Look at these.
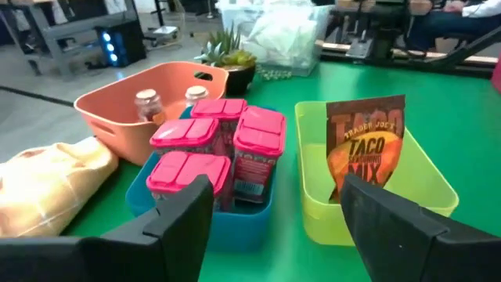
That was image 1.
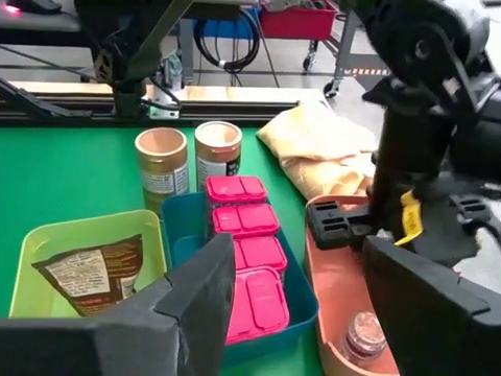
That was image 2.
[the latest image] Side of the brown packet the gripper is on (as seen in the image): right
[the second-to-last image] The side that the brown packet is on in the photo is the right.
